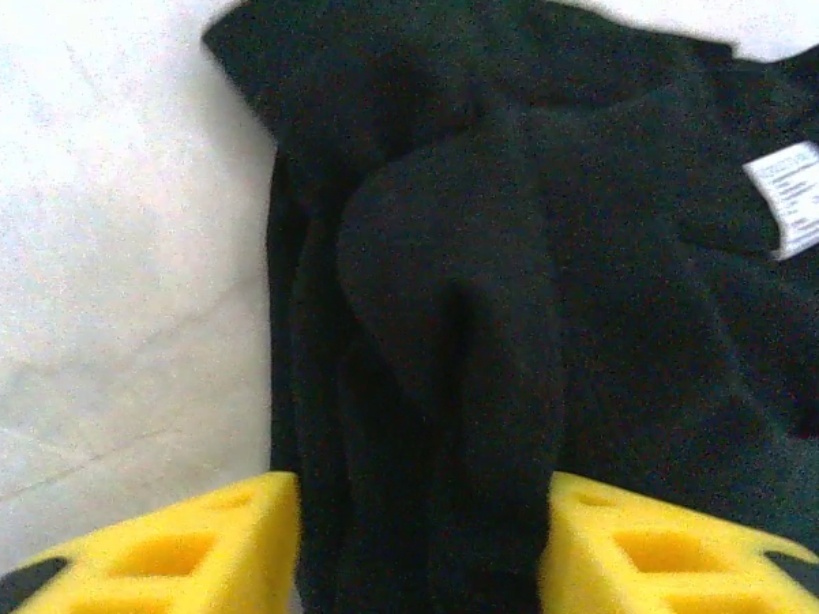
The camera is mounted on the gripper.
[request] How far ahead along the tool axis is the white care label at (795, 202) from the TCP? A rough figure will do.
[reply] That'd be 7 cm.
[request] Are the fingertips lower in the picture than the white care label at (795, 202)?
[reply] Yes.
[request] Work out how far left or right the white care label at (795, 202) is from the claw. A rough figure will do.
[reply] Best guess: 10 cm right.
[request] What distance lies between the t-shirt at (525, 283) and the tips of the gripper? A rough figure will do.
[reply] It measures 4 cm.
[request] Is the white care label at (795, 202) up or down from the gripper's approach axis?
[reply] Move the gripper up.
